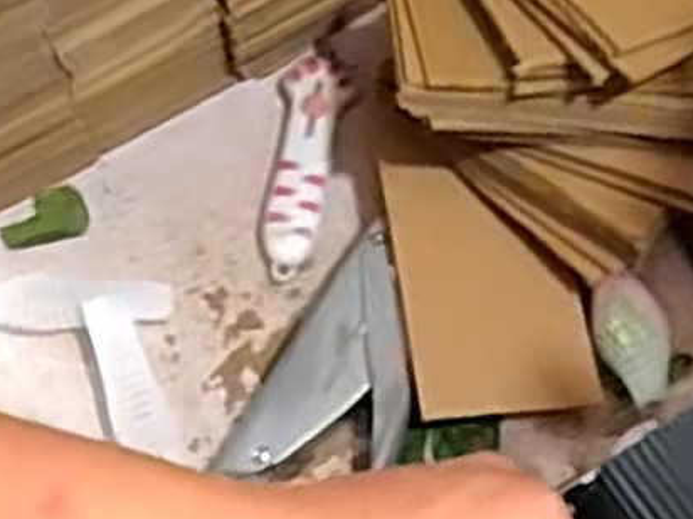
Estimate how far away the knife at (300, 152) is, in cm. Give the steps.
Edges: (316, 50), (278, 285)
Real span across the view ~ 11.5 cm
Span in pixels = sqrt((316 - 278)**2 + (285 - 50)**2) = 238 px
Focal length ~ 1280 px
Depth = focal length * real span / span in pixels = 1280 * 11.5 / 238 = 61.8 cm
